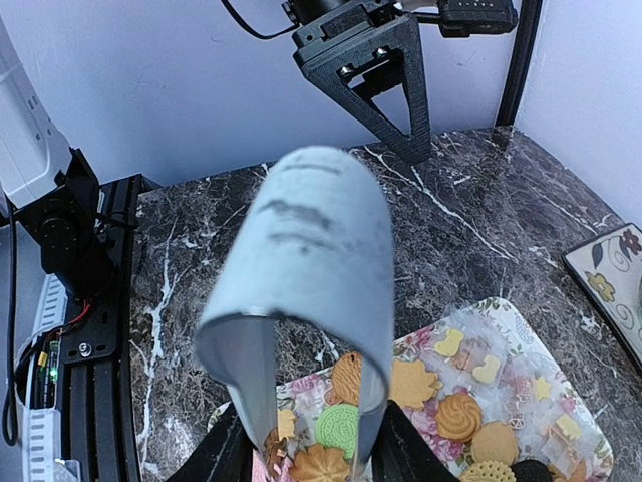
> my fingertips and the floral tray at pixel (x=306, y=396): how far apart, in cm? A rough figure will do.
17 cm.
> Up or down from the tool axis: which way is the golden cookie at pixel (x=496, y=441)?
Down.
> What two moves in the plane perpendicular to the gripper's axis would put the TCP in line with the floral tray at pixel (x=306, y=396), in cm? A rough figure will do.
Left by 1 cm; down by 13 cm.
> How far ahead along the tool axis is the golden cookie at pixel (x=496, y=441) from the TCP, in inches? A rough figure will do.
2 in.
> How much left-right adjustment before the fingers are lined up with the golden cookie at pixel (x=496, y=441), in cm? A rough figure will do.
Right by 14 cm.
